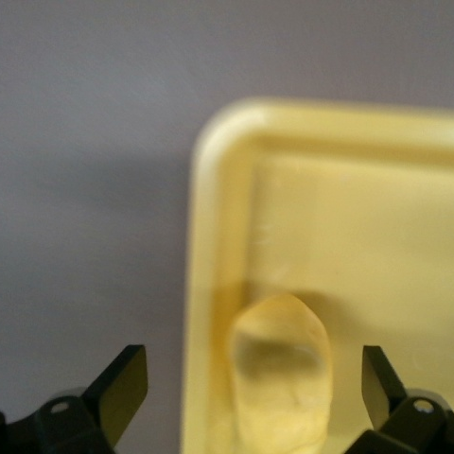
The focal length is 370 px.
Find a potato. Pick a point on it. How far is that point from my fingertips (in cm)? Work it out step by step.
Where the fingertips would meet: pixel (255, 369), depth ~ 16.4 cm
Potato: pixel (279, 370), depth ~ 20.1 cm
Ahead = object depth - fingertip depth = 20.1 - 16.4 = 3.7 cm
Right of the fingertips ~ 1.1 cm
Down from the fingertips ~ 1.4 cm
Distance = sqrt(ahead**2 + right**2 + down**2) = sqrt(3.7**2 + 1.1**2 + 1.4**2) = 4.1 cm
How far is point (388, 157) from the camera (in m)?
0.206
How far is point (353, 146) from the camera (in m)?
0.205
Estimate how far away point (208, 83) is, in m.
0.223
